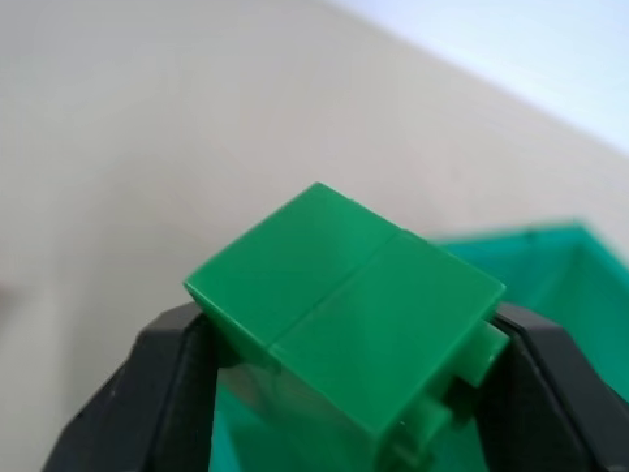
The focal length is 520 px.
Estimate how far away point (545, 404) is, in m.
0.07
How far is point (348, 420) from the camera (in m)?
0.07
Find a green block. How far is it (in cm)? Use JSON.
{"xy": [353, 321], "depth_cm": 7.9}
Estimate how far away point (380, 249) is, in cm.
8.9
